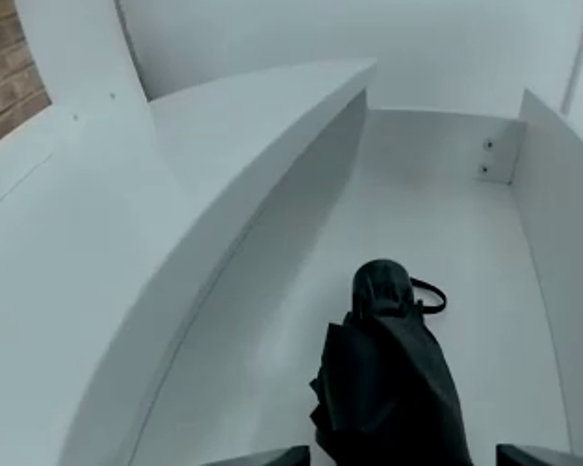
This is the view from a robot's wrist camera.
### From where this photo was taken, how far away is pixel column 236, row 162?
about 5.6 inches

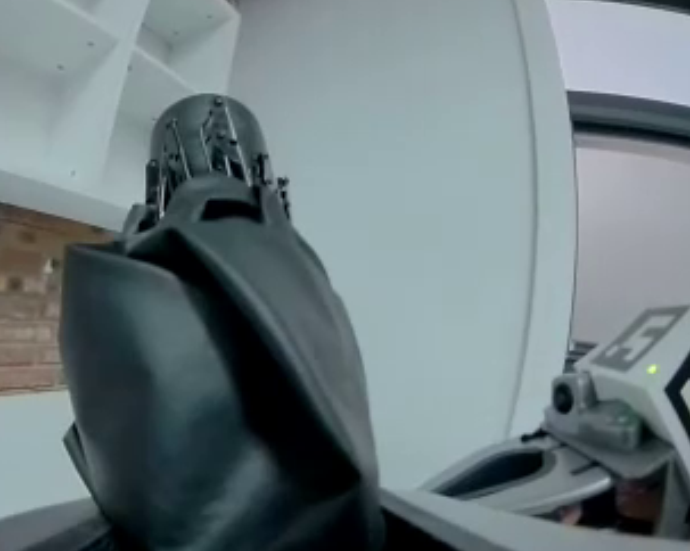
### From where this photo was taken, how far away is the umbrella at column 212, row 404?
about 2.7 inches

